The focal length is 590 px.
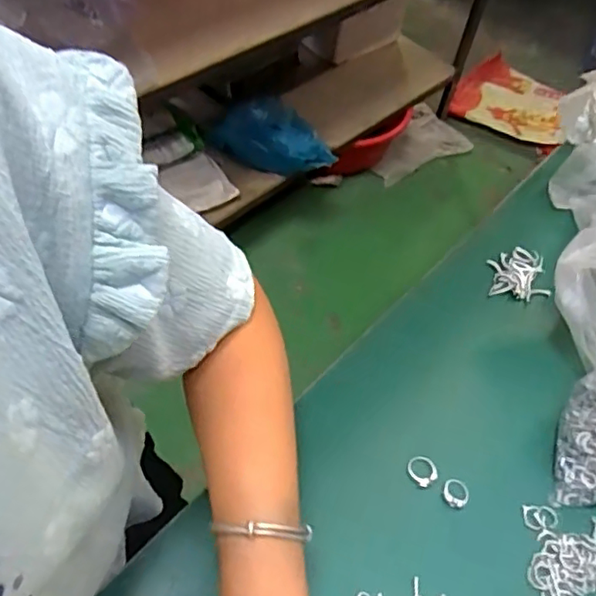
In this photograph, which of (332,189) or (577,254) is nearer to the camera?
(577,254)

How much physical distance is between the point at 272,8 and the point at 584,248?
3.712ft

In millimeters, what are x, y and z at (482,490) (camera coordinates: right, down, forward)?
(142, 148, 452)

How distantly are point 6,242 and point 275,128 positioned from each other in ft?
3.883

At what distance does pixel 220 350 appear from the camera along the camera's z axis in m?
0.363

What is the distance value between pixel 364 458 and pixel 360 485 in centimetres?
2.1

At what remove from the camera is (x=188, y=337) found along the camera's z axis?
1.118 ft

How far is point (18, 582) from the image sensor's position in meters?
0.229

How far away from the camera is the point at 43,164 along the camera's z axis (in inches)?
8.56

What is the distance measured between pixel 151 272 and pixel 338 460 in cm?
26.5

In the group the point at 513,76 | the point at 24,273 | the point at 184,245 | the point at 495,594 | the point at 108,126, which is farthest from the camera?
the point at 513,76

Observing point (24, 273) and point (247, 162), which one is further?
point (247, 162)

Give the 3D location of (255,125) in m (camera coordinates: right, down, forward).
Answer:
(-0.098, -0.396, 1.341)

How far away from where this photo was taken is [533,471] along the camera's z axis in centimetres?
46.9

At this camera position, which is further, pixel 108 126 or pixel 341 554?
pixel 341 554

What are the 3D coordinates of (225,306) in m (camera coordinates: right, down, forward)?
(-0.044, 0.005, 0.352)

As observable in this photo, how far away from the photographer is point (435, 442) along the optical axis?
47.2 centimetres

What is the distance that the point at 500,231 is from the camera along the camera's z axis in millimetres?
612

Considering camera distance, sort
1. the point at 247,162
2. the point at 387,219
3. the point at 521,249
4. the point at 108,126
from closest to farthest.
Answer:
the point at 108,126
the point at 521,249
the point at 247,162
the point at 387,219

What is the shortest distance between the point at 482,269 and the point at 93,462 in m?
0.431

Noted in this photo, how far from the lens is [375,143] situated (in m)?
1.612

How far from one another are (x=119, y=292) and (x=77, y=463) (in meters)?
0.086

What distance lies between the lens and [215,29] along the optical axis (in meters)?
1.450
